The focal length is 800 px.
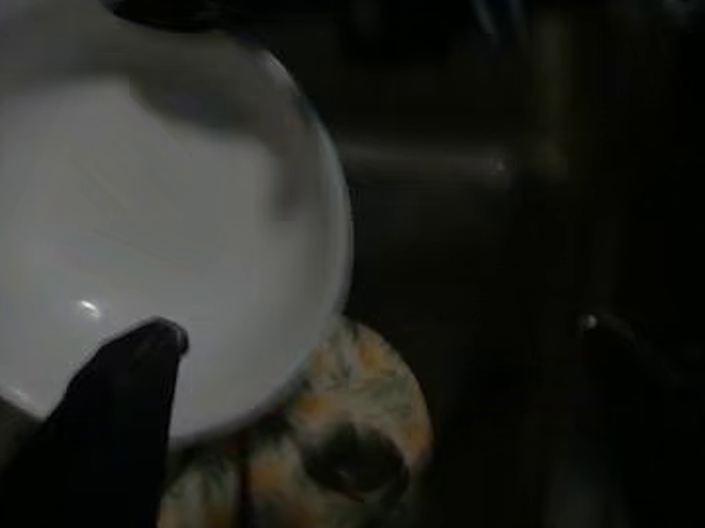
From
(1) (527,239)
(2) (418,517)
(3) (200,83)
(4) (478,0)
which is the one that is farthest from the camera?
(1) (527,239)

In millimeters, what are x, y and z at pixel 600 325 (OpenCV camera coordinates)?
(31, 8, 102)

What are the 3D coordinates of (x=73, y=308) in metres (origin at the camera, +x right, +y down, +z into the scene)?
(-0.091, 0.014, 0.259)

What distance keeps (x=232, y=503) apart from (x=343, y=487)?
58 mm

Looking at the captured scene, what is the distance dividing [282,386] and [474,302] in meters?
0.280

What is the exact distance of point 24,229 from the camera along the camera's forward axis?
253 mm

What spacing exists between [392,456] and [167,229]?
222 mm

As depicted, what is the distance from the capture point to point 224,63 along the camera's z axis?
8.71 inches

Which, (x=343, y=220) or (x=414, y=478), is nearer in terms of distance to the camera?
(x=343, y=220)

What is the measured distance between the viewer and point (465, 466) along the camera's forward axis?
41.9 cm

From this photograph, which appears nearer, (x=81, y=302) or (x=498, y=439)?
(x=81, y=302)

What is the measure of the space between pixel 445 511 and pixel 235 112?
0.251 m

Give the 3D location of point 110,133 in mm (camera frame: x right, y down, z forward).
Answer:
(-75, -40, 243)

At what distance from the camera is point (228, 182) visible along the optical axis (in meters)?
0.244

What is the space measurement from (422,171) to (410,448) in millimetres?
218

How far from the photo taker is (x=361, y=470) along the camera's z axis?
0.424 meters

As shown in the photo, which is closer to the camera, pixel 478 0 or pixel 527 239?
pixel 478 0

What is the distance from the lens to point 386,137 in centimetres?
57.7

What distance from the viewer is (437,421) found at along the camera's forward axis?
0.441 metres

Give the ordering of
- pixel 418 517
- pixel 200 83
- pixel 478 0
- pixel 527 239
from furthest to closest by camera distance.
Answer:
pixel 527 239 → pixel 418 517 → pixel 200 83 → pixel 478 0

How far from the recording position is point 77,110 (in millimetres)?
240

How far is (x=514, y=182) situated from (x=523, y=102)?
5.7 centimetres

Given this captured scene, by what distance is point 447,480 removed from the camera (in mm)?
415
